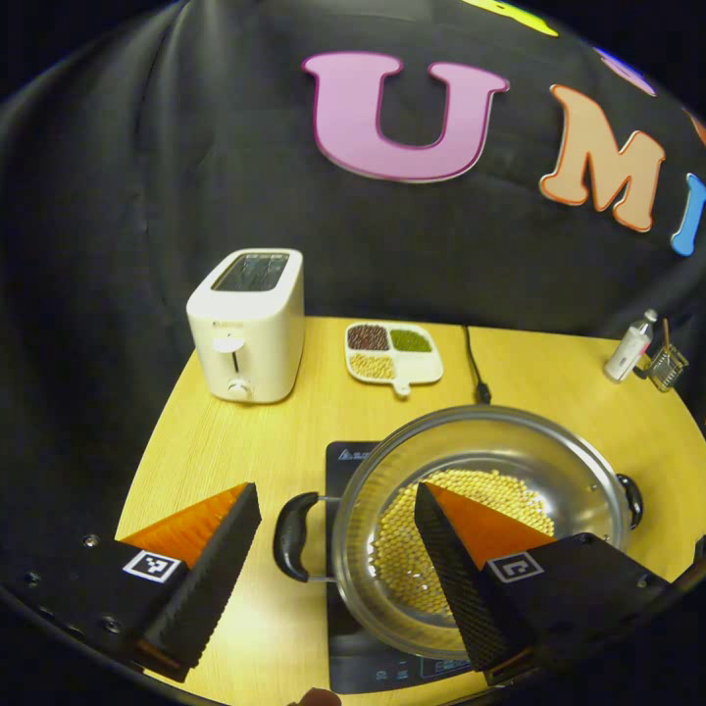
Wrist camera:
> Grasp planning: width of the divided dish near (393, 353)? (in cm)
15.8 centimetres
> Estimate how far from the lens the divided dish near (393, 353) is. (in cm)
50.0 centimetres
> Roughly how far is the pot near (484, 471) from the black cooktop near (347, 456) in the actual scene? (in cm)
13.9 centimetres
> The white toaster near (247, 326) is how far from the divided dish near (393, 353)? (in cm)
25.5 centimetres
